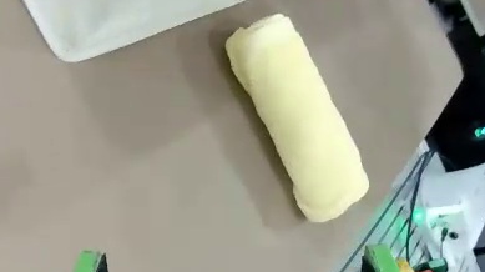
From end to end, how long is the pale yellow towel roll at (272, 64)? Answer in a sentence. Answer: I'd say 0.206 meters.
How wide is the pale yellow towel roll at (272, 64), so I know how far to open the claw? Tell me briefly. Answer: Probably around 0.071 meters.
